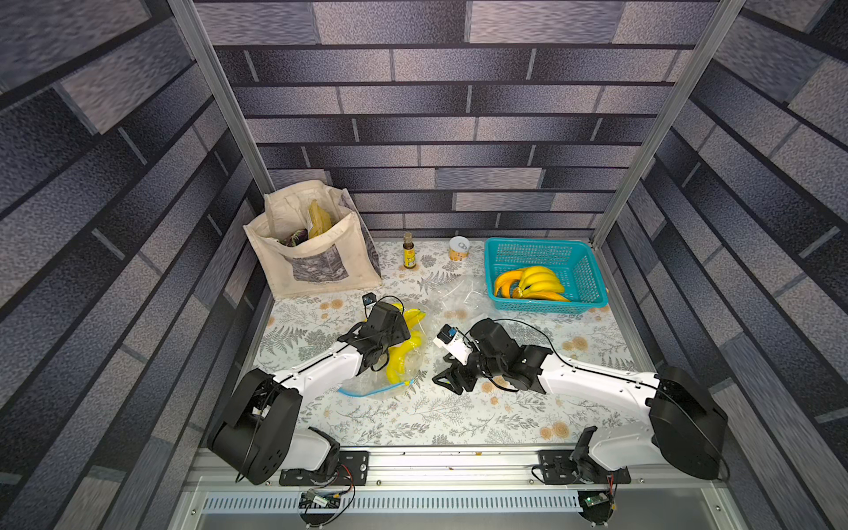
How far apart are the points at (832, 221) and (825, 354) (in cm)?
22.5
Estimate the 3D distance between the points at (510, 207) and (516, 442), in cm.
75.6
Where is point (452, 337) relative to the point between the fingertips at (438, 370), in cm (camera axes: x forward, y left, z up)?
-8.7, -2.8, 10.1
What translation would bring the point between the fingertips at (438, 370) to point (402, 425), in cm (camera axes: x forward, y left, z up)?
1.9, 9.1, -14.8
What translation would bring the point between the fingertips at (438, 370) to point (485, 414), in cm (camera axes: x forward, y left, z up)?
3.6, -12.4, -12.8
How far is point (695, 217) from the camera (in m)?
0.809
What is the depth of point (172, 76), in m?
0.692
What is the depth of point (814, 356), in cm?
56.2
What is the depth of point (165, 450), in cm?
68.0
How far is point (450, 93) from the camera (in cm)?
87.1
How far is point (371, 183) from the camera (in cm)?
108.6
